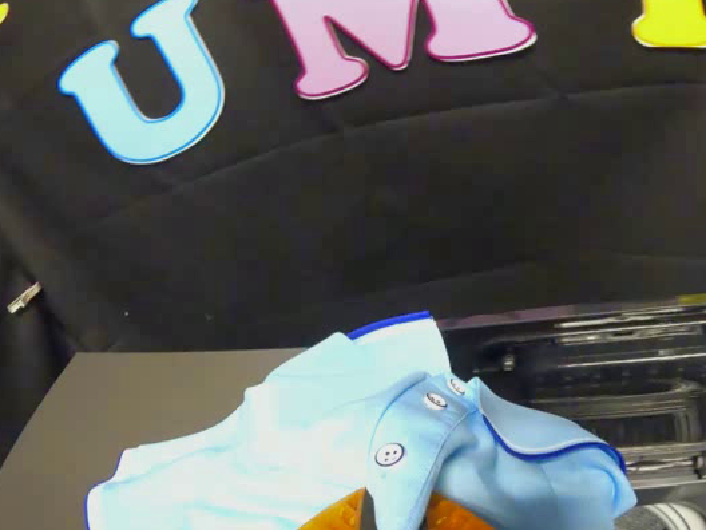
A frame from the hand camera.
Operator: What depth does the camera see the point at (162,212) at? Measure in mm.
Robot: 821 millimeters.
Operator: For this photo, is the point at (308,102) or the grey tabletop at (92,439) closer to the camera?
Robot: The grey tabletop at (92,439).
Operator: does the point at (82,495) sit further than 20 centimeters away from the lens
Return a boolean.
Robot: True
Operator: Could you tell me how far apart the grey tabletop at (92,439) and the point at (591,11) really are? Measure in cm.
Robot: 88.2 centimeters.
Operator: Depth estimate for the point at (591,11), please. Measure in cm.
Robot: 45.2 centimeters.
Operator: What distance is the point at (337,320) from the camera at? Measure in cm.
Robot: 97.4 centimeters.
